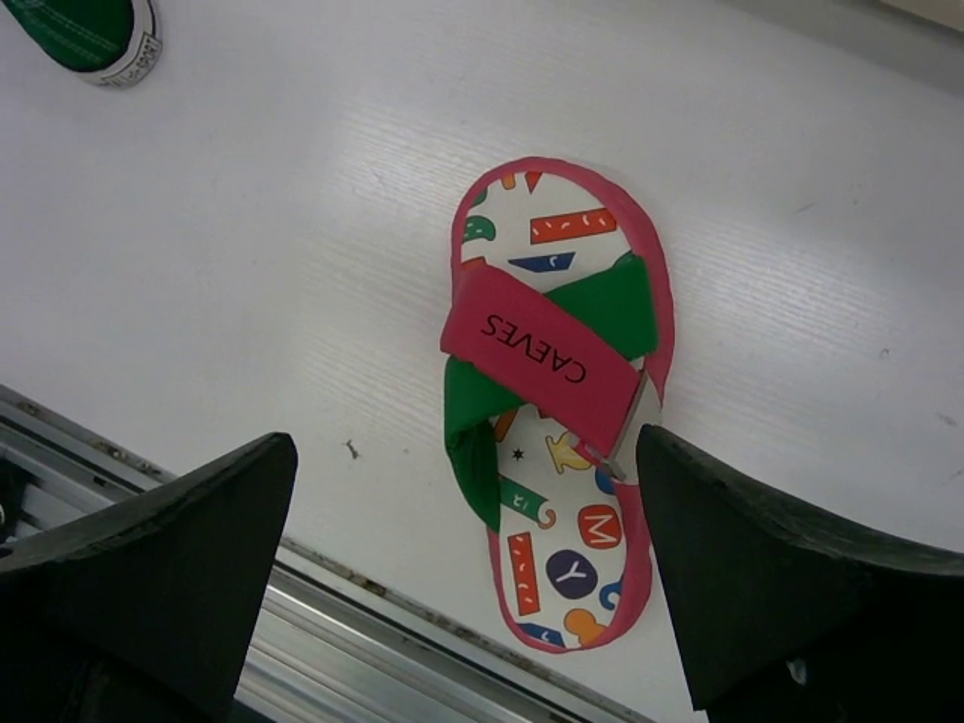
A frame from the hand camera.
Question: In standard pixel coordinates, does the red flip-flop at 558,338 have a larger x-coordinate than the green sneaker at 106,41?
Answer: yes

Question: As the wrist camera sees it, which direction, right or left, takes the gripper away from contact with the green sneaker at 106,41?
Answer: right

